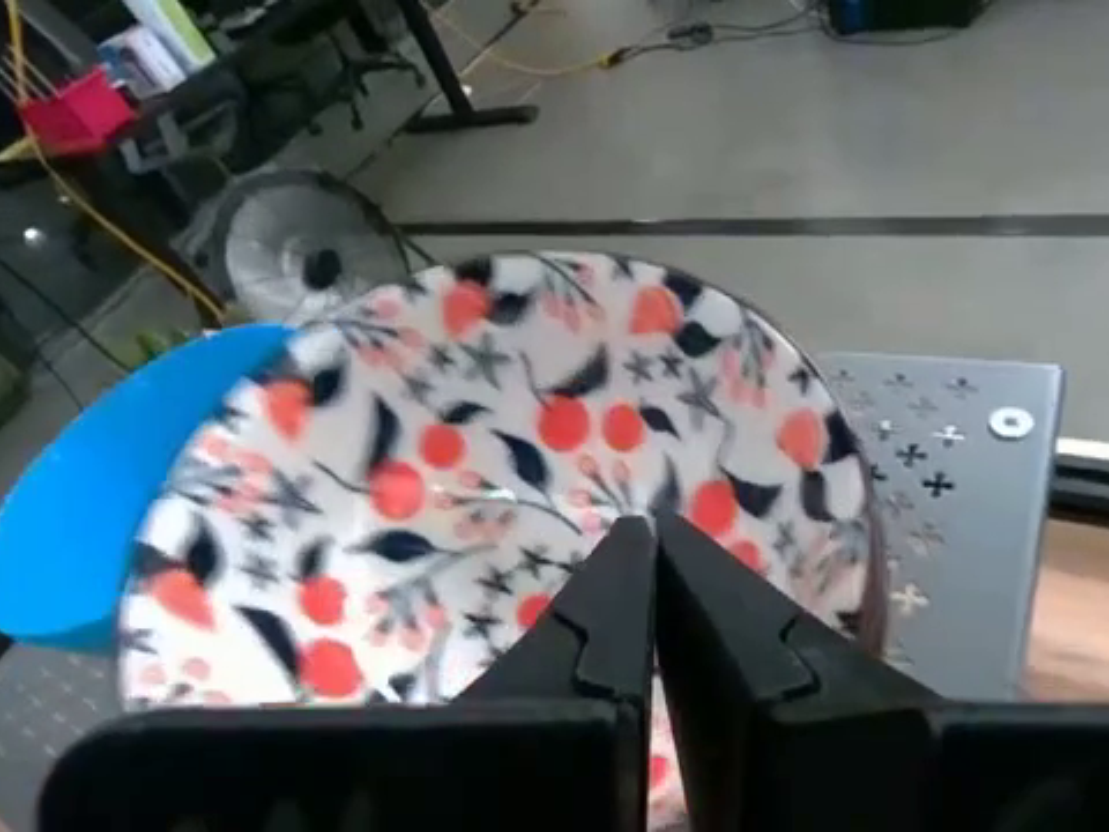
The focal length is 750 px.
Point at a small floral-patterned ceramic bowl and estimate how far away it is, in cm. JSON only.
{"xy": [539, 394], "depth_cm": 16.2}
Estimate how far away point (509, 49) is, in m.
3.707
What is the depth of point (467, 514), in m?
0.161
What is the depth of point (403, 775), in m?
0.036
